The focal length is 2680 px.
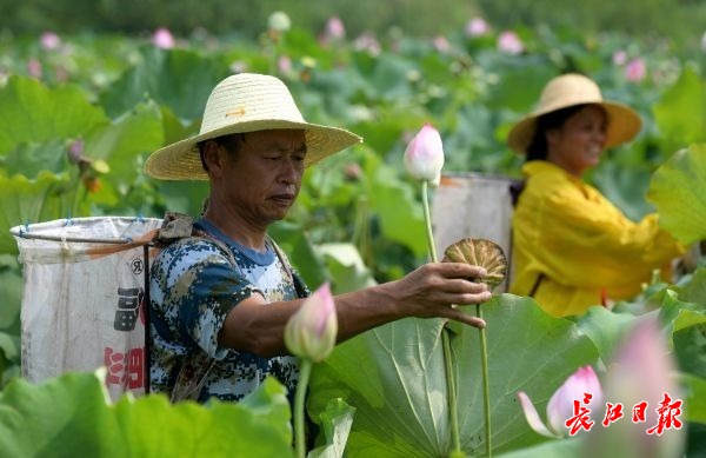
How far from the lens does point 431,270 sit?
3.87 metres

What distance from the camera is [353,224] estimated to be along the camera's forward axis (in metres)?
10.7

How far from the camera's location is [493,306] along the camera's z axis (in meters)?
4.58

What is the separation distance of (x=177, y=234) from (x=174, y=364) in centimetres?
23

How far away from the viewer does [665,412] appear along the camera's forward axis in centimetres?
299

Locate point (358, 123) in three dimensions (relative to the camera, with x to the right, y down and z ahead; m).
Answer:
(0.02, -0.48, 12.20)

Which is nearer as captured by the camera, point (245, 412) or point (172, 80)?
point (245, 412)

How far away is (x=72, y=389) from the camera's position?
11.5ft

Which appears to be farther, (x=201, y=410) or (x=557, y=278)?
(x=557, y=278)

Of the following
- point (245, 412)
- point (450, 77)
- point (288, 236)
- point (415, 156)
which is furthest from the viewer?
point (450, 77)

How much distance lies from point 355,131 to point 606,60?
8.52 m

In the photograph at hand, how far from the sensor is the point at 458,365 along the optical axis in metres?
4.58

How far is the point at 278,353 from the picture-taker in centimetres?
416

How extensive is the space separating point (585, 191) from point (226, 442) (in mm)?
4637

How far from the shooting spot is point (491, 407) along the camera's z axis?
14.6 ft

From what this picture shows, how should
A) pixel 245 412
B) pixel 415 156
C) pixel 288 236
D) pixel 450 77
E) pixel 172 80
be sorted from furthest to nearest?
pixel 450 77 → pixel 172 80 → pixel 288 236 → pixel 415 156 → pixel 245 412

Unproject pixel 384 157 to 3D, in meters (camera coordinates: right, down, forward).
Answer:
(0.14, -0.32, 11.99)

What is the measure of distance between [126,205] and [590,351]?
3.04 meters

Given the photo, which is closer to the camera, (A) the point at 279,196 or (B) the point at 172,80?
(A) the point at 279,196

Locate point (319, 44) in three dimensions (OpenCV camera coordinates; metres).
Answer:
(-0.26, -1.43, 20.78)

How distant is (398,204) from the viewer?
10113 mm

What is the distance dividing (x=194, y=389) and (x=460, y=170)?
25.2 ft

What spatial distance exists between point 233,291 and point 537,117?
411cm
